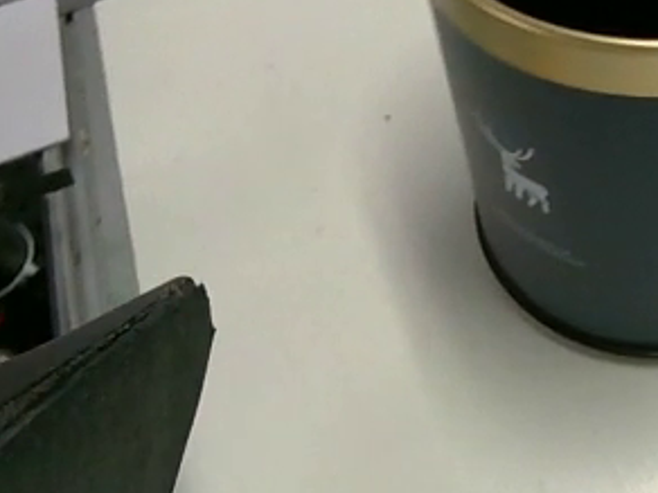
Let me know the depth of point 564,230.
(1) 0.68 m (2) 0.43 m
2
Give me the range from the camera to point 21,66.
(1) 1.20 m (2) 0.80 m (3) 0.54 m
2
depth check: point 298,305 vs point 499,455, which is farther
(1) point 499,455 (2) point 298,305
2
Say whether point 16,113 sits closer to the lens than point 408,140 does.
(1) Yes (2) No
2
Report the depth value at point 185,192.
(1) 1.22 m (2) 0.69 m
2
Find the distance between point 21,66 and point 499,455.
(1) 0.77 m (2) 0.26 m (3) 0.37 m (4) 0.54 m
4
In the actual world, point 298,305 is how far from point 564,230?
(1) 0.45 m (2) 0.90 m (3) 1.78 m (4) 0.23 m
4
